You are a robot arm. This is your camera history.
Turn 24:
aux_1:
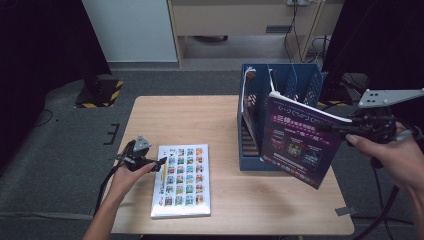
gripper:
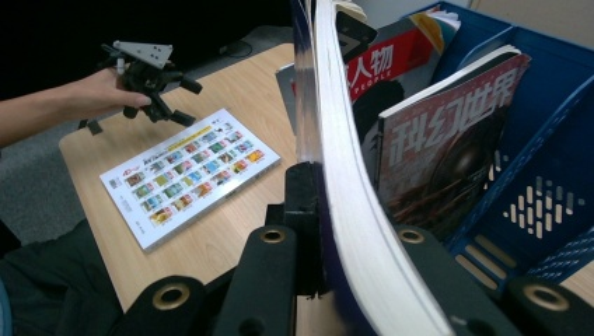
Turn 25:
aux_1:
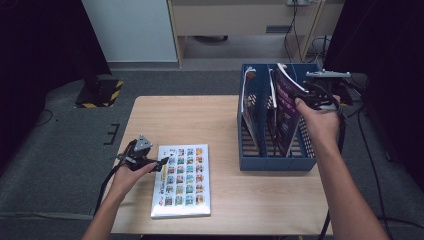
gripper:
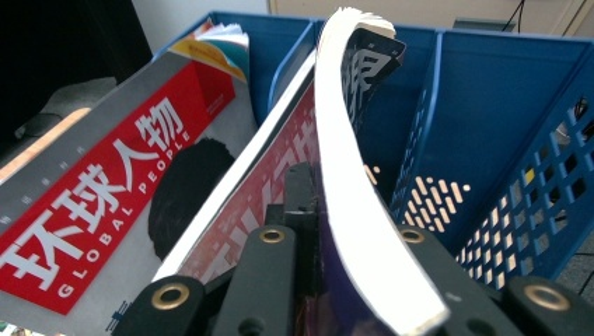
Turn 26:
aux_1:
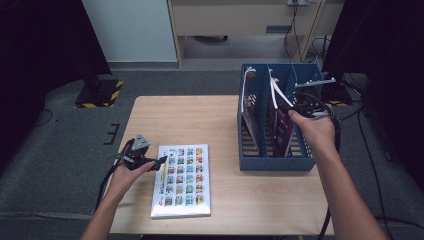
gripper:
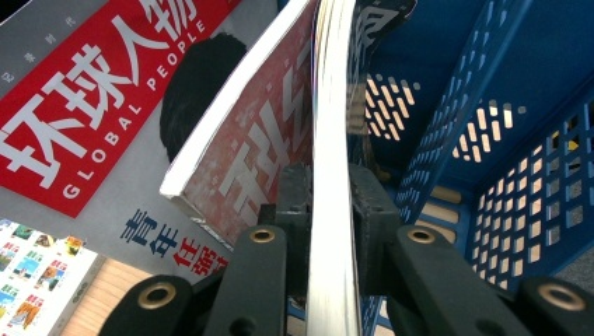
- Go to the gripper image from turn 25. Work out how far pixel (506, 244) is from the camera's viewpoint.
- Approximately 22.1 cm.
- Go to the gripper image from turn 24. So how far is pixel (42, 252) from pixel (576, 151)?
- Approximately 77.1 cm.
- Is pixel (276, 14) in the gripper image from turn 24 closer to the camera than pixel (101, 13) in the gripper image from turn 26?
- No.
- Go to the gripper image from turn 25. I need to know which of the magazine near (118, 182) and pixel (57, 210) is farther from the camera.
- The magazine near (118, 182).
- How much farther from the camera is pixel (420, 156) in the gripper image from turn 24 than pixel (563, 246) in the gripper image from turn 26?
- 10.4 cm.
